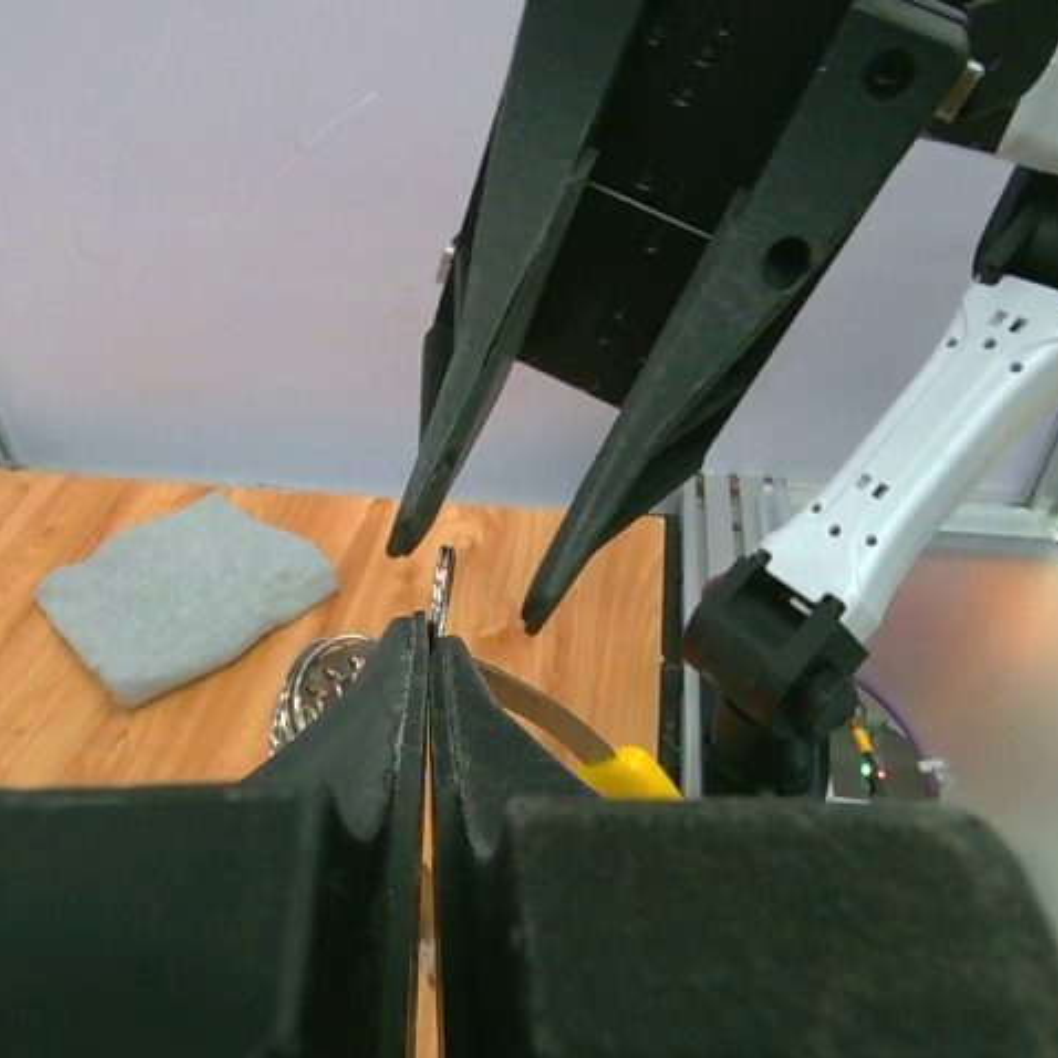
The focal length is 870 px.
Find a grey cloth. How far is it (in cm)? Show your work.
Pixel: (180, 592)
Edge pixels: (77, 652), (287, 534)
Size in pixels = √((287 − 77)² + (652 − 534)²) = 241 px
True size ≈ 18.8 cm
Distance from the camera = focal length × true size / size in pixels = 870 × 18.8 / 241 = 67.9 cm
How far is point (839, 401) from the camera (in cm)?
72.5
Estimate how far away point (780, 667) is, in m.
0.438
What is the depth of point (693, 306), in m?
0.158
